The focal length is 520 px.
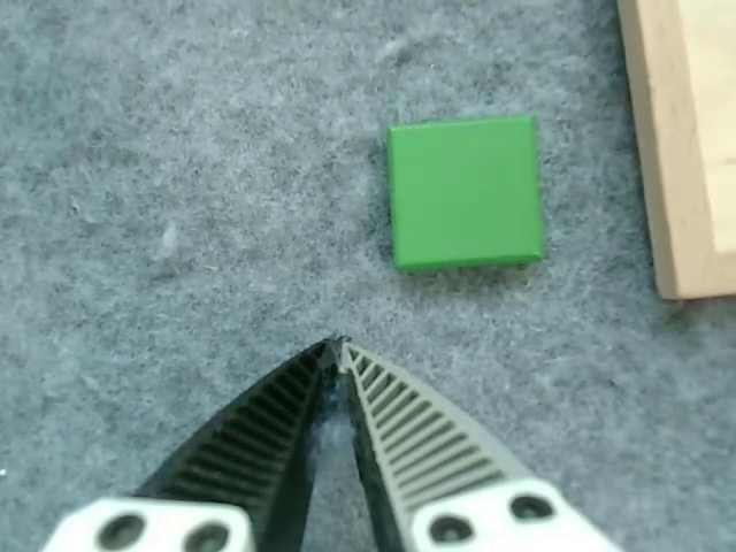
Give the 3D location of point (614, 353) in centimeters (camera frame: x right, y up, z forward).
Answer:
(5.9, -1.8, 12.5)

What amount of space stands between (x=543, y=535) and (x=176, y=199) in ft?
0.382

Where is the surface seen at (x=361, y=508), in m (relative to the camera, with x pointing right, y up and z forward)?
(-0.001, -0.057, 0.129)

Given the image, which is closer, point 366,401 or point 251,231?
point 366,401

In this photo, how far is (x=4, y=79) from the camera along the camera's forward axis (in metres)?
0.147

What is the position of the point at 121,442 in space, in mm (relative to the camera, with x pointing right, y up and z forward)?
(-65, -43, 138)

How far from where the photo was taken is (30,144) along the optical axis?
0.145 meters

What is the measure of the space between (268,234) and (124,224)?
0.040m

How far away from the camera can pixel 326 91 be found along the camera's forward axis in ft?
0.447

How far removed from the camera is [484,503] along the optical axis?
7.4 centimetres

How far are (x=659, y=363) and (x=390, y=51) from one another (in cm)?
10.2

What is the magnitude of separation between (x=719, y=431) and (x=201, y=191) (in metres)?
0.140

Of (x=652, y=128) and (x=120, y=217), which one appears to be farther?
(x=120, y=217)

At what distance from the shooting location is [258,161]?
0.137m

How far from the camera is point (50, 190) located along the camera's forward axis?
14.3cm

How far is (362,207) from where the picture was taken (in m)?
0.134

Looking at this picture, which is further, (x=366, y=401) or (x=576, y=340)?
(x=576, y=340)

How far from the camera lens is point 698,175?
11.8 centimetres

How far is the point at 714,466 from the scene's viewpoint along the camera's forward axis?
0.121 meters

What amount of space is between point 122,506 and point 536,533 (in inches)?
2.26

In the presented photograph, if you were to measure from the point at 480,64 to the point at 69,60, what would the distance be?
0.112 metres
